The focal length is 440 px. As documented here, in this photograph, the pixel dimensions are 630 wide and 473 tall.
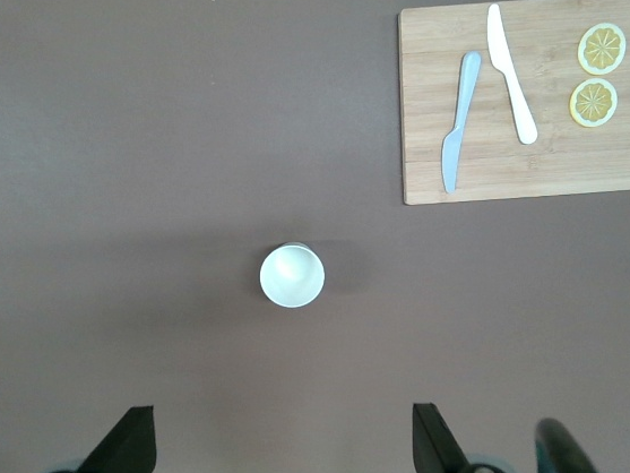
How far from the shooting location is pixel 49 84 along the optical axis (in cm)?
56.1

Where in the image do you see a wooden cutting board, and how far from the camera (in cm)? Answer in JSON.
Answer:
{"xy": [536, 148], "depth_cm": 57.1}

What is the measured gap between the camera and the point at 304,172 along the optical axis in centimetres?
58.4

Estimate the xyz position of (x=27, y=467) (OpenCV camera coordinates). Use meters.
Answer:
(-0.441, 0.355, 0.650)

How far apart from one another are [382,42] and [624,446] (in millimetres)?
693

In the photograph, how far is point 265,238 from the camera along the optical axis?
1.960 feet

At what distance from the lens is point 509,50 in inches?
21.80

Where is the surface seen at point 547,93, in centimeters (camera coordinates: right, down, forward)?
(29.7, -18.2, 56.2)

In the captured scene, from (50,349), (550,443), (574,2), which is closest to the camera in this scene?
(550,443)

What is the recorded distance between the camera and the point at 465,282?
2.002ft

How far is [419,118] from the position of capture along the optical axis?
56.3 cm

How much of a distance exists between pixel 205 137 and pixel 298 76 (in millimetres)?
143

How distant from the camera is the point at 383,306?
0.61 m

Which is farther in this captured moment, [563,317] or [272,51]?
[563,317]

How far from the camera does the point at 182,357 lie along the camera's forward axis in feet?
2.05

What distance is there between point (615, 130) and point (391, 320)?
0.39 meters

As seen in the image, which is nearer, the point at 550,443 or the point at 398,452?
the point at 550,443

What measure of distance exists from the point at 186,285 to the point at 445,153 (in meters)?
0.39
